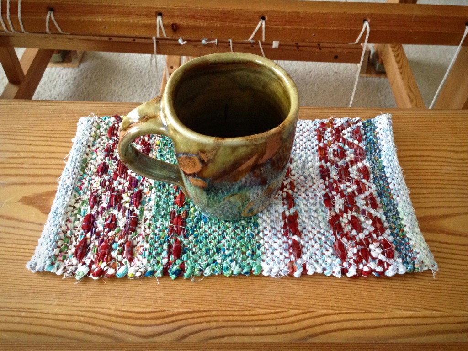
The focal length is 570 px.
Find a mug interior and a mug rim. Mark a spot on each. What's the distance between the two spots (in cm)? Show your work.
Mug interior: pixel (230, 98), depth ~ 41.0 cm
Mug rim: pixel (220, 59), depth ~ 38.7 cm
Gap across the image ~ 2.4 cm
Depth gap = 41.0 - 38.7 = 2.3 cm
Distance = sqrt(gap across the image**2 + depth gap**2) = sqrt(2.4**2 + 2.3**2) = 3.3 cm
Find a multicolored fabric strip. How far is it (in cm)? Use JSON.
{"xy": [276, 241], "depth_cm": 41.2}
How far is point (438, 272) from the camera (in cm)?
41.1
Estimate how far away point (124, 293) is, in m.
0.396
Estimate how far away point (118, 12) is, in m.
0.519
